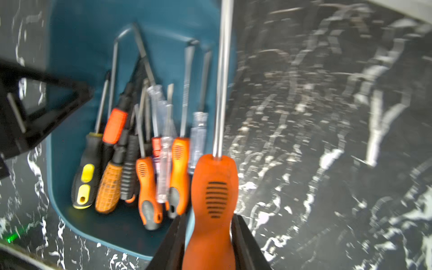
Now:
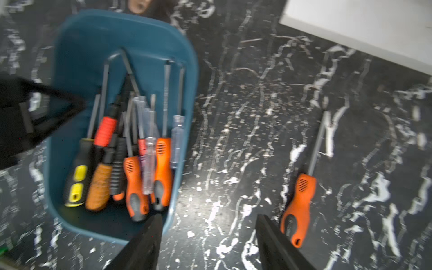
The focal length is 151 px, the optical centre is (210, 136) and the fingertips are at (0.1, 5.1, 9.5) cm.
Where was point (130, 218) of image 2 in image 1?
[143, 225]
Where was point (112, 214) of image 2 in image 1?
[122, 216]
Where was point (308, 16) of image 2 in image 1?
out of view
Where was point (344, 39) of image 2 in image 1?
[419, 10]
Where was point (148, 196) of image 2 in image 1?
[163, 204]
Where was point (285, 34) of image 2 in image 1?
[334, 2]
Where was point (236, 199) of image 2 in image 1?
[252, 206]
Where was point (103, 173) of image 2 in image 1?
[113, 174]
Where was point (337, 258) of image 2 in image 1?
out of view
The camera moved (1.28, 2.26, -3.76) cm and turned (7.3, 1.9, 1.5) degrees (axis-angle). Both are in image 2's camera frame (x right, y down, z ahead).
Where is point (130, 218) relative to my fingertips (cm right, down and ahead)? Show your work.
In image 1: (143, 225)
Lens distortion: small
Corrected for the turn = (143, 225) rotated by (-7.3, -1.9, -1.5) degrees = (133, 257)
Shift in y = 257 - 218 = 39 px
Pixels from centre = 257 - 136 = 121 px
Depth = (focal length * move down - pixels from centre * move ahead) / shift = (151 * 2.26 - 121 * (-3.76)) / 39 = (341.26 - (-454.96)) / 39 = 796.22 / 39 = 20.4 cm
Right of the camera: about -10.7 cm
Down from the camera: about 10.3 cm
Offset = (right, down, depth) - fingertips = (-10.7, 10.3, 20.4) - (0.1, 5.1, 9.5) = (-10.8, 5.2, 10.9) cm
Would closing now pinch that exact spot? no
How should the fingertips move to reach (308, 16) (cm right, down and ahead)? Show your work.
In image 1: out of view, so can't triangulate
Estimated depth: about 19.5 cm
Right of the camera: about 12.8 cm
Down from the camera: about -14.5 cm
Offset = (right, down, depth) - fingertips = (12.8, -14.5, 19.5) - (0.1, 5.1, 9.5) = (12.7, -19.6, 10.0) cm
Would closing now pinch that exact spot? no
